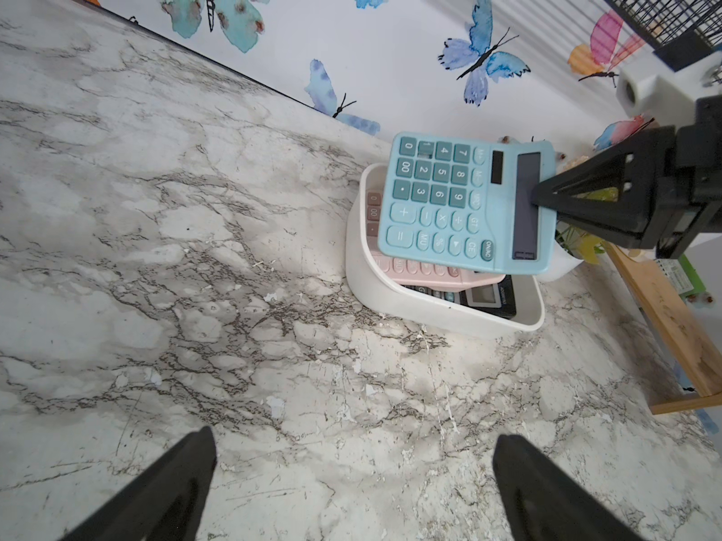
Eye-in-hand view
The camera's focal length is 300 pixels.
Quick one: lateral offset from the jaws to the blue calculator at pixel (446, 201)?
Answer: 3.1 in right, approximately.
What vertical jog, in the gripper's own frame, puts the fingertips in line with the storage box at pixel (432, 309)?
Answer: The gripper should go 2.9 in down.
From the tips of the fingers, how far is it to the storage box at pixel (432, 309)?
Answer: Roughly 8.5 in.
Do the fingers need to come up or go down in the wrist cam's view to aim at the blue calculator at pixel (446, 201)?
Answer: Move up in the image.
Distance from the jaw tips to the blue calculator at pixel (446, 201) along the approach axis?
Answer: Around 7.4 in forward.
